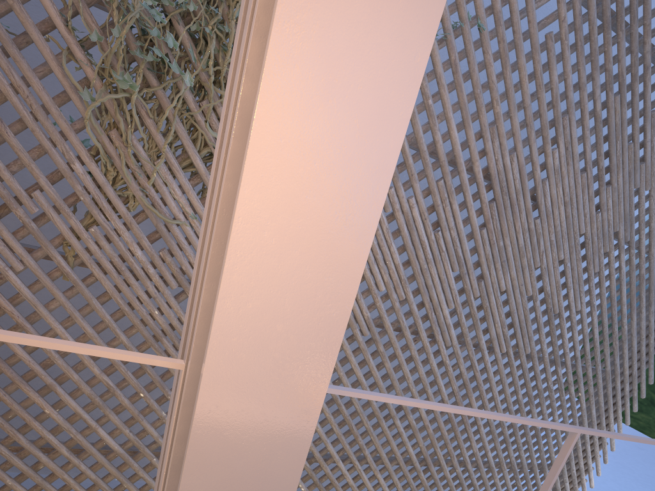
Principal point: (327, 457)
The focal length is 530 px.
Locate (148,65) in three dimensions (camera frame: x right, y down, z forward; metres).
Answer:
(-0.56, -1.23, 1.66)

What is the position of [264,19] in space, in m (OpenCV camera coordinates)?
(-0.06, -0.42, 0.50)

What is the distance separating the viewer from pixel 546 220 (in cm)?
268

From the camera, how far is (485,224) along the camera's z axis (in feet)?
8.34

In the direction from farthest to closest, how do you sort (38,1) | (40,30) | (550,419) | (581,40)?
(550,419) → (38,1) → (581,40) → (40,30)

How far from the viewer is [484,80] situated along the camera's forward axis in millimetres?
3394

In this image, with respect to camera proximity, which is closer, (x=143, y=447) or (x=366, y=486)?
(x=143, y=447)

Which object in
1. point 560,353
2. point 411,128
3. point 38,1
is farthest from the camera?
point 560,353

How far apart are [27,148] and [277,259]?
9.97ft

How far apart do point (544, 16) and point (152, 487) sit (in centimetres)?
377

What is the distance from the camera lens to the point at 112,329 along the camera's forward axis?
1994 mm

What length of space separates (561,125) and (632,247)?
98cm

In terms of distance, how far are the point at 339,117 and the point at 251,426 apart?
324 mm

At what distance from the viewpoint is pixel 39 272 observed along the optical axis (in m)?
1.80

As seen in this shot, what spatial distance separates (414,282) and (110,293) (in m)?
2.54

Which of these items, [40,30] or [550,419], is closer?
[40,30]

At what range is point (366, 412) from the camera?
14.2 feet

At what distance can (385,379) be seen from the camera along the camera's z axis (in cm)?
278

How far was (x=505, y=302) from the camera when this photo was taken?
2.90 m

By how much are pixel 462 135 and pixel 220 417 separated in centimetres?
374

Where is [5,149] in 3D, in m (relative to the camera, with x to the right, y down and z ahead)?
(-1.67, -1.59, 2.73)

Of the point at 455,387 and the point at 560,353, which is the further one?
the point at 560,353

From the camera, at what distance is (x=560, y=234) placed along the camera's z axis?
276 cm
